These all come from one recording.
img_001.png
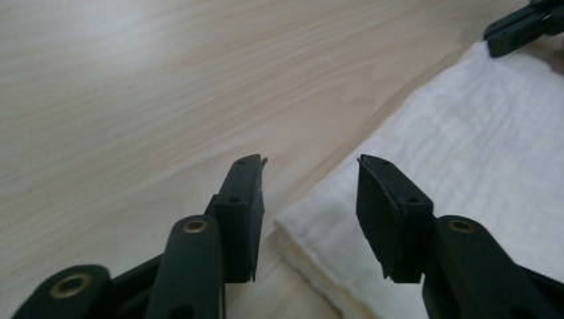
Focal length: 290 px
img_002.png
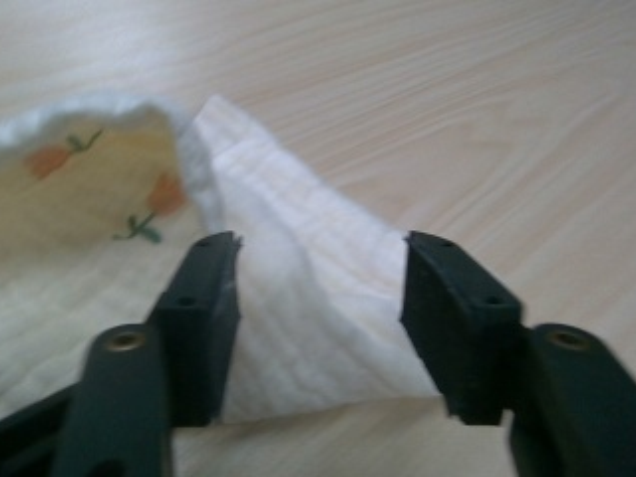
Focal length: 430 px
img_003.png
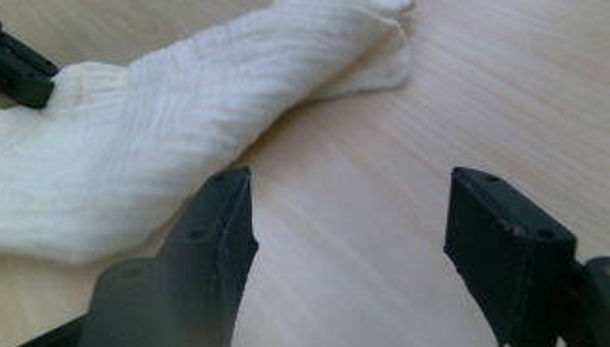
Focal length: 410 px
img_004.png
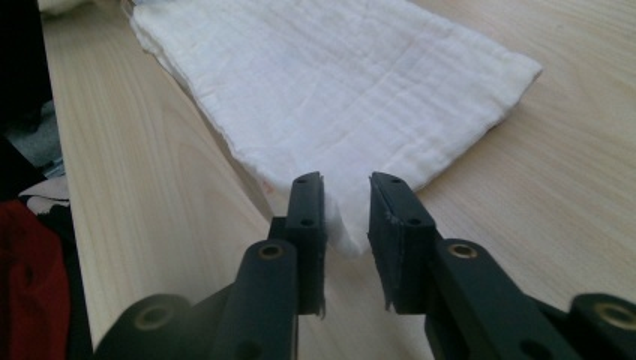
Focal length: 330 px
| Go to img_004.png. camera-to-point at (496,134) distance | 5.8 inches |
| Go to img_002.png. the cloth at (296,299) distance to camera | 5.3 inches |
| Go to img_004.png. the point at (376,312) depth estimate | 4.7 inches |
